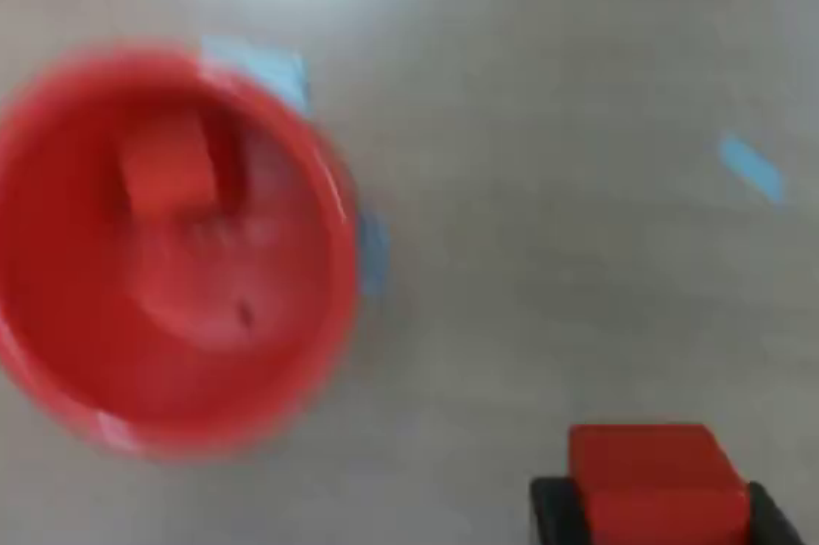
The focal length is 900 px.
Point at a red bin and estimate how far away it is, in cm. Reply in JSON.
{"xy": [171, 246], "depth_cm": 28.8}
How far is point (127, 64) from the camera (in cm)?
21.6
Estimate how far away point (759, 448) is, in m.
0.30
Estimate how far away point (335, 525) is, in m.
0.31
